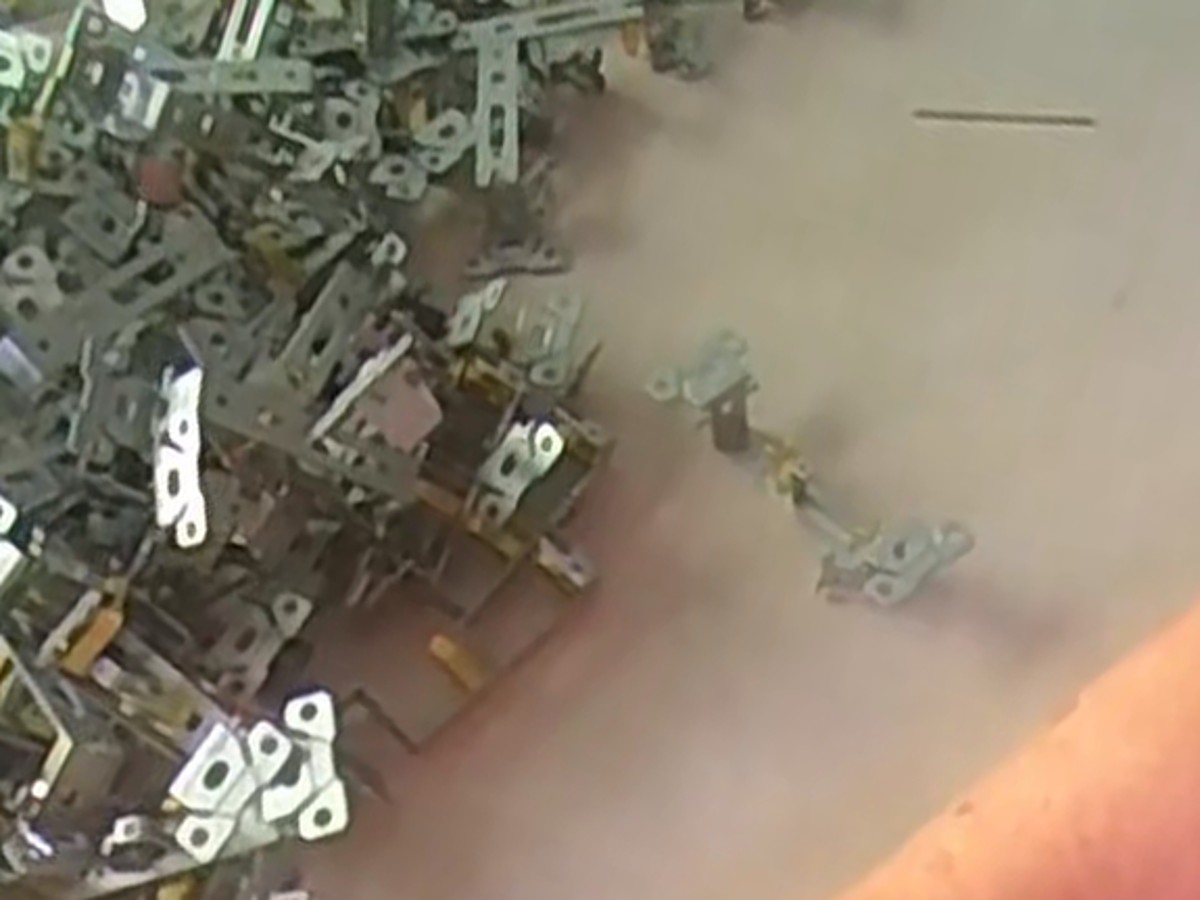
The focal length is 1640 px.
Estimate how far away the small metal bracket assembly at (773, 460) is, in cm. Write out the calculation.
Endpoints: (663, 372), (922, 590)
Physical size ≈ 9.6 cm
Size in pixels = √((922 − 663)² + (590 − 372)²) = 339 px
Depth = focal length × physical size / size in pixels = 1640 × 9.6 / 339 = 46.4 cm
